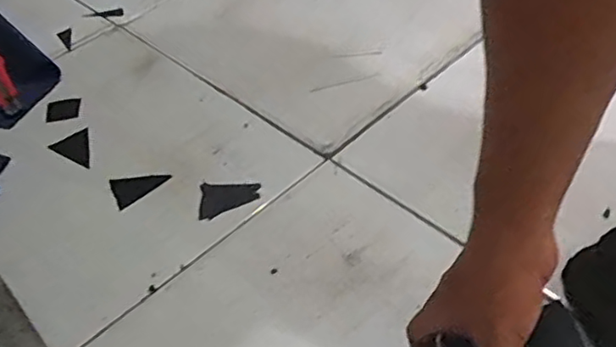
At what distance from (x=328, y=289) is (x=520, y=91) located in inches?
10.44

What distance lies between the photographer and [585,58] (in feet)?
0.970

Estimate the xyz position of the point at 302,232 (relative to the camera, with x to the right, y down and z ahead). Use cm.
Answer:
(-0.5, 5.4, 55.7)

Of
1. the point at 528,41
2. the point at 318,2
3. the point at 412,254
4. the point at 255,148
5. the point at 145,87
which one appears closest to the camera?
the point at 528,41

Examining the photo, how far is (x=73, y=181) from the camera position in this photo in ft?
2.014

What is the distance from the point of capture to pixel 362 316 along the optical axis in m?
0.489

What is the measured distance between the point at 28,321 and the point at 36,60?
14.91 inches

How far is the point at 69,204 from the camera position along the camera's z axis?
59.2 centimetres

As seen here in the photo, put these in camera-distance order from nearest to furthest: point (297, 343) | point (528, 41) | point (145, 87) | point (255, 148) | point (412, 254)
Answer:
point (528, 41) < point (297, 343) < point (412, 254) < point (255, 148) < point (145, 87)

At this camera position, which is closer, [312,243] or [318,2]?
[312,243]

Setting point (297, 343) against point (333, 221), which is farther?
point (333, 221)

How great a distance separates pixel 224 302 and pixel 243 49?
354 mm

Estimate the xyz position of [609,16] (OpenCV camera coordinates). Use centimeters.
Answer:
(14.3, -7.4, 28.6)

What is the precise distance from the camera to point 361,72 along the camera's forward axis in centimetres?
71.8

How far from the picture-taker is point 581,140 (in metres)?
0.327

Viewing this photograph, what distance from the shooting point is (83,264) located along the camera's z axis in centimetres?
54.2

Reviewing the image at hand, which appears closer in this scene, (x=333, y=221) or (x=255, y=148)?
(x=333, y=221)

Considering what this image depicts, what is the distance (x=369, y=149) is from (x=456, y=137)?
106 millimetres

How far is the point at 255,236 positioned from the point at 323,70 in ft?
0.828

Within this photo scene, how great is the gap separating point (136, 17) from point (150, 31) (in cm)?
4.9

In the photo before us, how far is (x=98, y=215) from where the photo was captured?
583 millimetres

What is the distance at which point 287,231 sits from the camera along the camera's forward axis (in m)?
0.559

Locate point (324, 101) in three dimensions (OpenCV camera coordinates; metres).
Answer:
(0.019, -0.081, 0.682)
